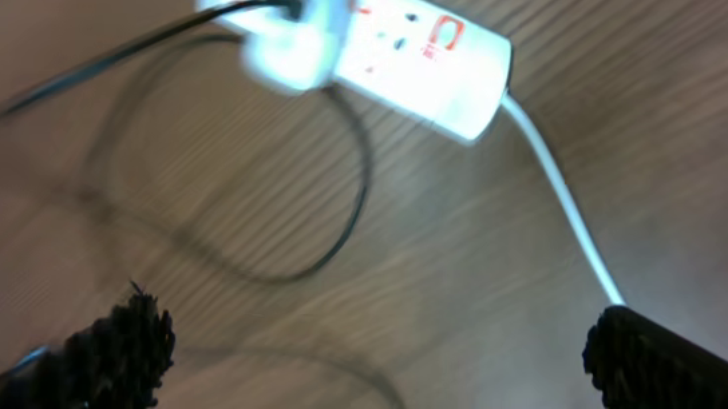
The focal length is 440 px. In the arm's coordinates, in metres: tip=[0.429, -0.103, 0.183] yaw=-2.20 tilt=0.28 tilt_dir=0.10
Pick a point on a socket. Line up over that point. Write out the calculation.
Socket: at (407, 62)
Spot straight below the gripper: (449, 150)
Offset right in the picture ~ -0.027 m
Offset up in the picture ~ 0.059 m
Picture right, in the arm's axes = (cos(yaw), sin(yaw)) = (cos(-2.20), sin(-2.20)) = (-0.589, -0.808)
Picture up, in the arm's axes = (-sin(yaw), cos(yaw)) = (0.808, -0.589)
Move = offset right * picture right + offset up * picture up = -0.027 * (-0.589, -0.808) + 0.059 * (0.808, -0.589) = (0.064, -0.013) m
New position = tip + move = (0.429, -0.103) + (0.064, -0.013) = (0.493, -0.116) m
Distance to move = sqrt(0.064**2 + (-0.013)**2) = 0.065 m
Lined up to begin with (within 0.02 m)? 0.065 >= 0.02, so no
